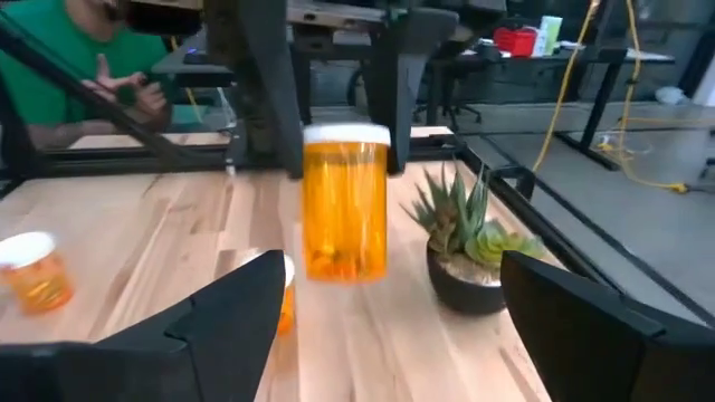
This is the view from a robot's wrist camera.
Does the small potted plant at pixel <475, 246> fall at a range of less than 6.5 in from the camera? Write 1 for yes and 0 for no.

0

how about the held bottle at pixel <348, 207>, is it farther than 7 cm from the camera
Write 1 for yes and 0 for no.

1

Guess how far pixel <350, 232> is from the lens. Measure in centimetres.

15.8

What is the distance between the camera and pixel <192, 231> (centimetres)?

46.3

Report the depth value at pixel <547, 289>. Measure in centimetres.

8.3

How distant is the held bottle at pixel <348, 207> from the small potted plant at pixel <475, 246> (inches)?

8.6

